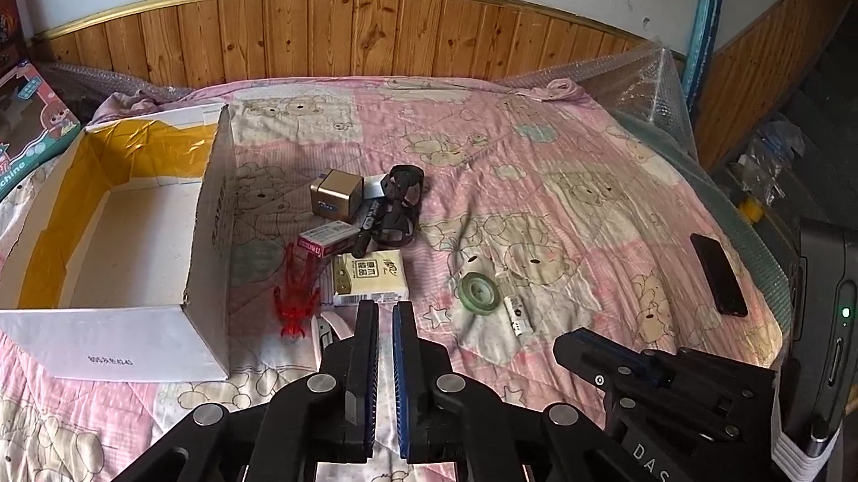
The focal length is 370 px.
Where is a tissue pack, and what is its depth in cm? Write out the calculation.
Pixel: (369, 277)
Edges: (332, 281), (405, 274)
Apparent span = sqrt((405 - 332)^2 + (281 - 274)^2) = 73 px
True span: about 7.4 cm
Distance = focal length * true span / apparent span = 370 * 7.4 / 73 = 37.5 cm
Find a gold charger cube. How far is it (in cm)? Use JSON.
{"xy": [335, 194], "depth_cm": 43.0}
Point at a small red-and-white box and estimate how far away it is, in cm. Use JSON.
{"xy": [327, 242], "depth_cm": 38.2}
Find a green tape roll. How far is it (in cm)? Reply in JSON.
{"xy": [479, 292], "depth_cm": 38.8}
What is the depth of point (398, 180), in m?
0.489
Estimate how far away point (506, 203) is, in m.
0.509
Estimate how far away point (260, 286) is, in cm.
37.5
